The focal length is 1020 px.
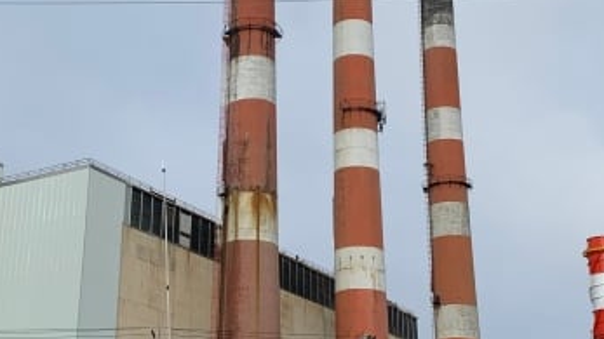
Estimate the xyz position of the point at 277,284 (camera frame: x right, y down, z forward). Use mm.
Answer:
(-1466, 6808, 60530)

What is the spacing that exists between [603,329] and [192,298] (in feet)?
115

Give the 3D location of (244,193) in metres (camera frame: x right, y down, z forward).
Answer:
(-3.41, 1.44, 60.22)

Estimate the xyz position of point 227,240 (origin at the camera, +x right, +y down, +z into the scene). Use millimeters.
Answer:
(-4473, 4246, 60614)

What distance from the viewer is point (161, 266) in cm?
6181

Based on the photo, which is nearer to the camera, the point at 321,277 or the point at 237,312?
the point at 237,312

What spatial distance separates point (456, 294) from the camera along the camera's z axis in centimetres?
6746

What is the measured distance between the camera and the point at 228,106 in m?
62.7

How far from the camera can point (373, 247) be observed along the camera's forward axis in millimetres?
62987

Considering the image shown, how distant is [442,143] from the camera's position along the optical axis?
7141 cm

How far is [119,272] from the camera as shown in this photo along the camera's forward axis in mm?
57990

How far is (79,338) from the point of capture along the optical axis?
182 ft

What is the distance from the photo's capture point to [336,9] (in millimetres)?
68051

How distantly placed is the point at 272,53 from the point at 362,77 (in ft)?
21.2

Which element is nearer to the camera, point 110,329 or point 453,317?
point 110,329

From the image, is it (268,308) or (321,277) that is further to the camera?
(321,277)

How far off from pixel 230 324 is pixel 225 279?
10.1ft

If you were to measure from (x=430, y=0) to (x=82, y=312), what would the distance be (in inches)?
1402

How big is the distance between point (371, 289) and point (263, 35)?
55.9 feet

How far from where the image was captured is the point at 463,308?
6698cm

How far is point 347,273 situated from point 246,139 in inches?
405
